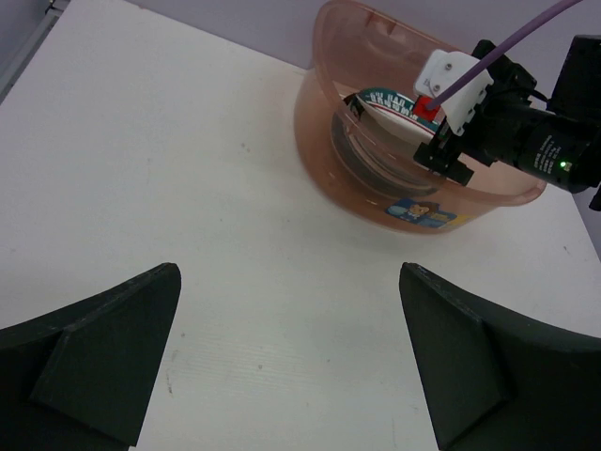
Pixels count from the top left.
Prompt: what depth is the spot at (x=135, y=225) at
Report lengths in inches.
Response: 16.7 inches

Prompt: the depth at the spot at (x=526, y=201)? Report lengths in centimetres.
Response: 49.6 centimetres

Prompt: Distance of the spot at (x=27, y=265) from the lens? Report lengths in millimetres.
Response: 363 millimetres

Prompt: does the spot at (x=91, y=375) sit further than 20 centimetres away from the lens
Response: nope

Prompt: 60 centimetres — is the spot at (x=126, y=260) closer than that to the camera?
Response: yep

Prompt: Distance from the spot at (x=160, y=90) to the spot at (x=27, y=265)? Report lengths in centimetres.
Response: 29.8 centimetres

